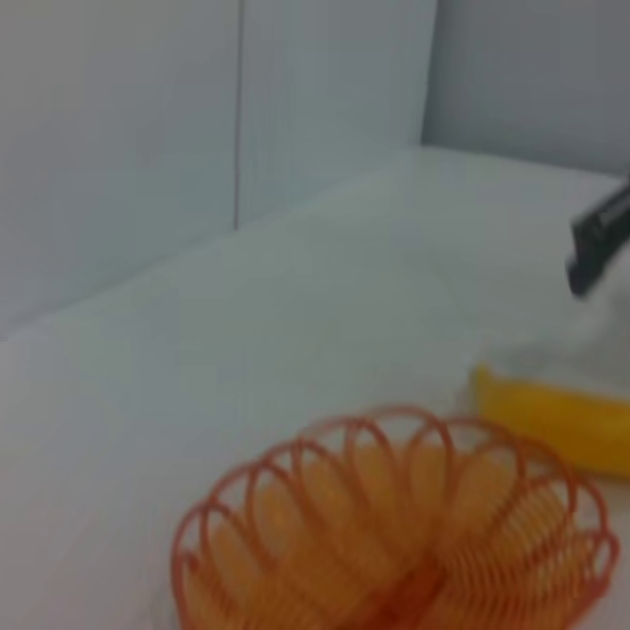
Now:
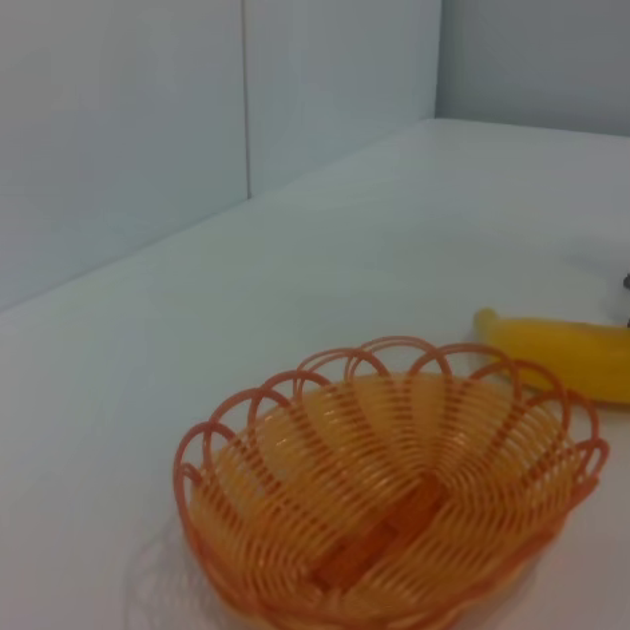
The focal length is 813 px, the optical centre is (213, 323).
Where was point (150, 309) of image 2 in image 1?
[136, 348]
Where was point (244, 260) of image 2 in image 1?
[232, 296]
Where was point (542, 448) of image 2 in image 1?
[546, 532]
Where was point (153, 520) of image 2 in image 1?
[141, 595]
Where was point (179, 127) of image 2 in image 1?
[171, 157]
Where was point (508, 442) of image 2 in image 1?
[511, 521]
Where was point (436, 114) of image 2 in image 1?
[423, 141]
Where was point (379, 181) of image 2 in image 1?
[367, 213]
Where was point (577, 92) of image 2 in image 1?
[564, 129]
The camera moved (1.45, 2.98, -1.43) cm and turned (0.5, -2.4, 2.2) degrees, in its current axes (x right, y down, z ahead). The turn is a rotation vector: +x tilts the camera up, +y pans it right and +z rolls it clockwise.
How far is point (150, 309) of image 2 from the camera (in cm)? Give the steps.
In image 1: (136, 348)
Lens distortion: small
Without the rotation = (136, 348) rotated by (-0.5, 2.4, -2.2) degrees = (171, 357)
Parallax in y = 357 - 309 = 48 px
Pixels from centre = 357 - 323 = 34 px
Depth = (focal length · move down - pixels from centre · move ahead) / parallax = (813 · 2.98 - 34 · (-1.43)) / 48 = (2422.74 - (-48.62)) / 48 = 2471.36 / 48 = 51.5 cm
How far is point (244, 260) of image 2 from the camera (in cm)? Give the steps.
In image 1: (232, 296)
Lens distortion: small
Without the rotation = (232, 296) rotated by (-0.5, 2.4, -2.2) degrees = (265, 302)
Parallax in y = 302 - 260 = 42 px
Pixels from centre = 302 - 323 = -21 px
Depth = (focal length · move down - pixels from centre · move ahead) / parallax = (813 · 2.98 - (-21) · (-1.43)) / 42 = (2422.74 - 30.03) / 42 = 2392.71 / 42 = 57.0 cm
